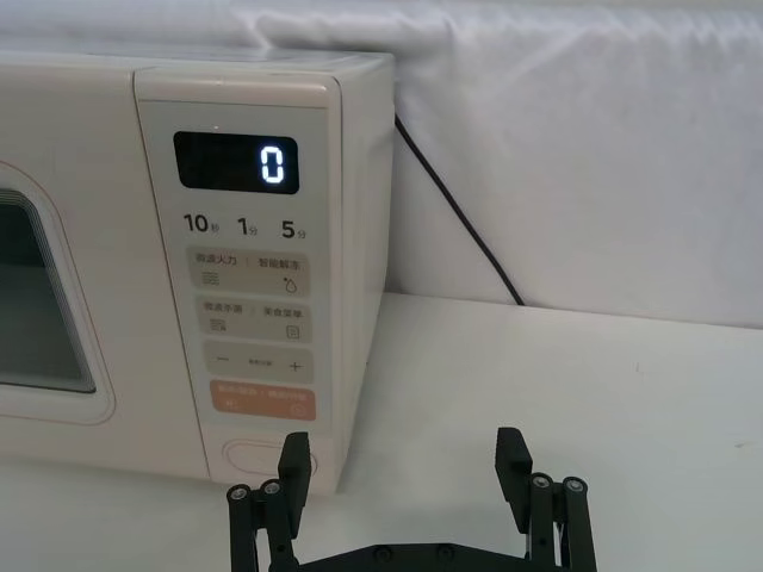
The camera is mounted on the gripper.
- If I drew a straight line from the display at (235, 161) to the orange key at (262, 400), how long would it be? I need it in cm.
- 13.0 cm
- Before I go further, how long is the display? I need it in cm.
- 5.2 cm
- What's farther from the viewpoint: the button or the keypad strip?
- the button
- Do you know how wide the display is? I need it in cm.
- 2.4 cm
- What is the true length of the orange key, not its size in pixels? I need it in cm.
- 5.8 cm
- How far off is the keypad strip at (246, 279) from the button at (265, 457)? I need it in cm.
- 11.9 cm
